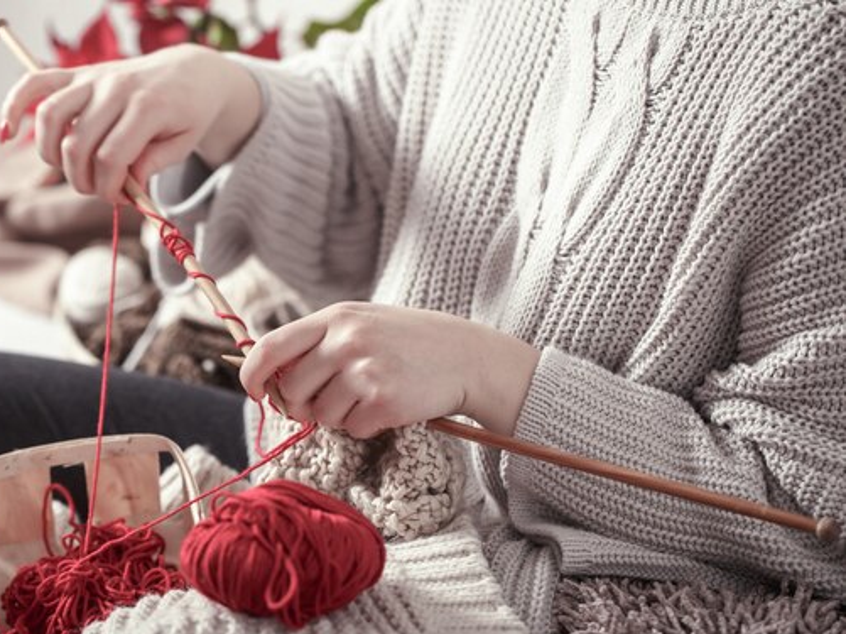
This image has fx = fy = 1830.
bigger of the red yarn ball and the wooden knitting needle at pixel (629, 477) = wooden knitting needle
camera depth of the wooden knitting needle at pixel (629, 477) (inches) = 37.9
